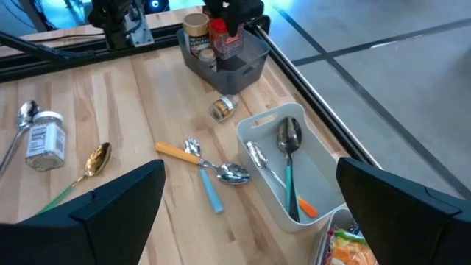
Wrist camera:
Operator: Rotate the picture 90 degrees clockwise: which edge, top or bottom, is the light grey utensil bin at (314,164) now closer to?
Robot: Bottom.
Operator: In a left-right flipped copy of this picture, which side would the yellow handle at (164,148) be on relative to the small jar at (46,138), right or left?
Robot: Left.
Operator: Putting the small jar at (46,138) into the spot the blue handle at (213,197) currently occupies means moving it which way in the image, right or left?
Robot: Right.
